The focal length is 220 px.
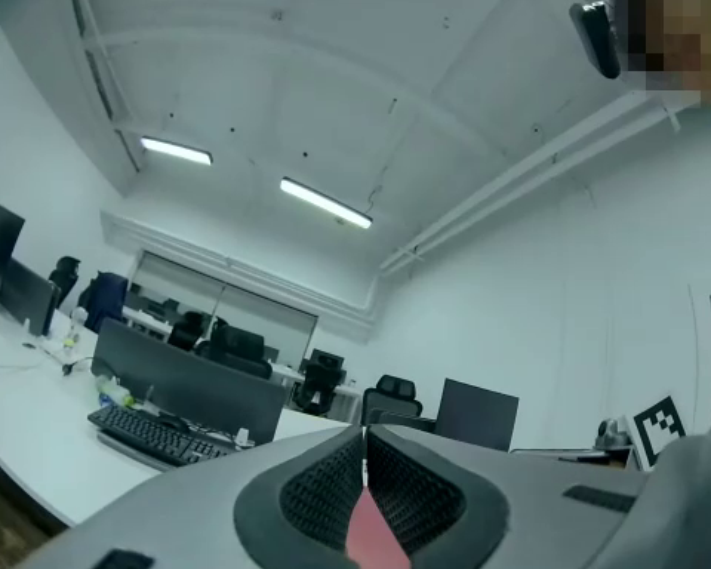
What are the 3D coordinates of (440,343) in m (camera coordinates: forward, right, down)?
(2.210, 0.904, 0.609)

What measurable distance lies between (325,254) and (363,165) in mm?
1815

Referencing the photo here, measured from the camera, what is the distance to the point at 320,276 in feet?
13.112

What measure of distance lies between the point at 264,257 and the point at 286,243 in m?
0.458

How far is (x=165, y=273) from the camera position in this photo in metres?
3.367

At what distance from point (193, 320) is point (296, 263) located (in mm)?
2079

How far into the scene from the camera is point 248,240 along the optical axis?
12.270ft

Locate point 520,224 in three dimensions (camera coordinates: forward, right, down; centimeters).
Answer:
(180.1, 153.0, -60.7)

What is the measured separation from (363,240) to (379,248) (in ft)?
1.088

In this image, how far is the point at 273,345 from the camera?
3.655 meters

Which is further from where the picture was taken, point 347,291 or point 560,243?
point 347,291

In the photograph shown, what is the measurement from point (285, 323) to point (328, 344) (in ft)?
2.779

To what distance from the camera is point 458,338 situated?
1993 mm

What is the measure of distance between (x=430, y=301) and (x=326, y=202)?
1751mm

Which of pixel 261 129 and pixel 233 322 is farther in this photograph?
pixel 233 322

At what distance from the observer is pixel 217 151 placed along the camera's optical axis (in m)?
2.930

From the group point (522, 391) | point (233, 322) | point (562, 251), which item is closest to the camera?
point (522, 391)

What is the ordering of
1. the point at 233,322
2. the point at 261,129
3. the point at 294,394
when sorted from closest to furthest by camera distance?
the point at 261,129
the point at 294,394
the point at 233,322

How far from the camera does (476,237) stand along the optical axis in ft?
7.820

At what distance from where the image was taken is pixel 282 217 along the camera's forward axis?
13.161 ft

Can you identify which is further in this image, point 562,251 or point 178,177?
point 178,177

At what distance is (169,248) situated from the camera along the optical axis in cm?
328.7

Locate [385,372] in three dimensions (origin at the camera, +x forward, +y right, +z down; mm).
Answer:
(2989, 431, 1251)
